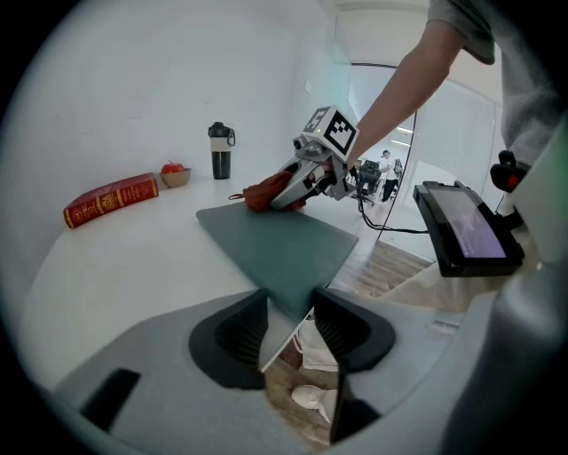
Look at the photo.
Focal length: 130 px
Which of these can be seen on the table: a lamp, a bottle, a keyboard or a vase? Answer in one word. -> Bottle
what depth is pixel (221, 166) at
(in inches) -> Roughly 18.1 inches
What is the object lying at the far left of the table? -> A thick red book
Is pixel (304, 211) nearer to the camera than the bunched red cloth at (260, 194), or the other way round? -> The bunched red cloth at (260, 194)
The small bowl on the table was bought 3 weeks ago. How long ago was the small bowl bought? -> 3 weeks ago
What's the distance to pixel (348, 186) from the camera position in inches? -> Roughly 9.7 inches
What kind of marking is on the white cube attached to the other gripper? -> It has a black-and-white square pattern, like a printed marker code.
